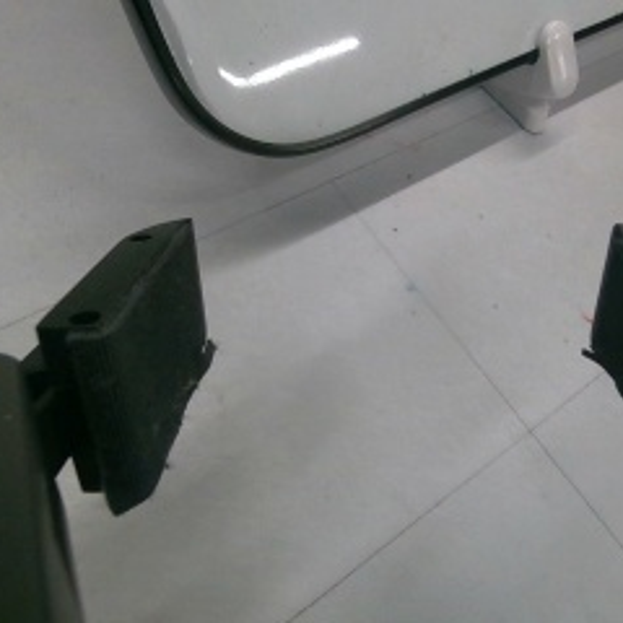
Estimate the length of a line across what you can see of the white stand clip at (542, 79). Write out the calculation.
True span ≈ 2.9 cm
Edges: (510, 112), (576, 46)
Apparent span = √((576 - 510)² + (112 - 46)²) = 93 px
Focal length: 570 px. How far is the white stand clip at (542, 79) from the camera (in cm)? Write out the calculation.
Distance = focal length · true span / apparent span = 570 · 2.9 / 93 = 17.8 cm
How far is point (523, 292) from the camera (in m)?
0.166
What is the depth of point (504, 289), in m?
0.166
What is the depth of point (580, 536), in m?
0.136
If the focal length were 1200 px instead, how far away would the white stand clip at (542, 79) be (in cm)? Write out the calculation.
Distance = focal length · true span / apparent span = 1200 · 2.9 / 93 = 37.4 cm
